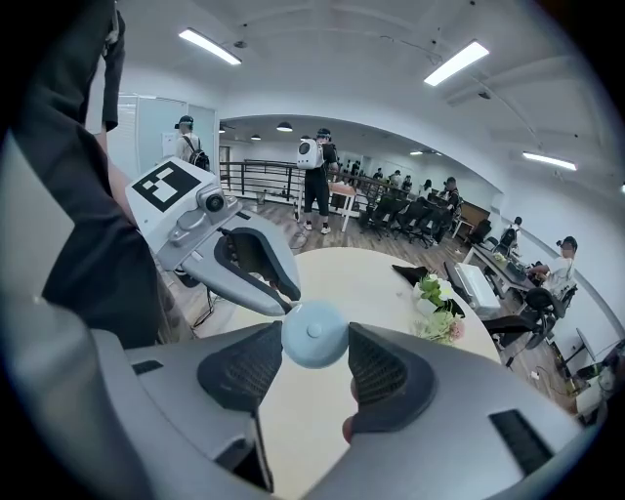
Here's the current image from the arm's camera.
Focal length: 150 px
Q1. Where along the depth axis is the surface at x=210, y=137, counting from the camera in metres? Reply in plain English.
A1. Roughly 2.3 metres from the viewpoint.

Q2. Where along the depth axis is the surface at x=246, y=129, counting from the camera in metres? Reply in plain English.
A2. Roughly 3.5 metres from the viewpoint.

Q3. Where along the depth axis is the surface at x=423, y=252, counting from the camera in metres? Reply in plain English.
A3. Roughly 2.7 metres from the viewpoint.

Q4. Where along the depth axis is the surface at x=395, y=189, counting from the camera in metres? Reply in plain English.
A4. Roughly 2.0 metres from the viewpoint.

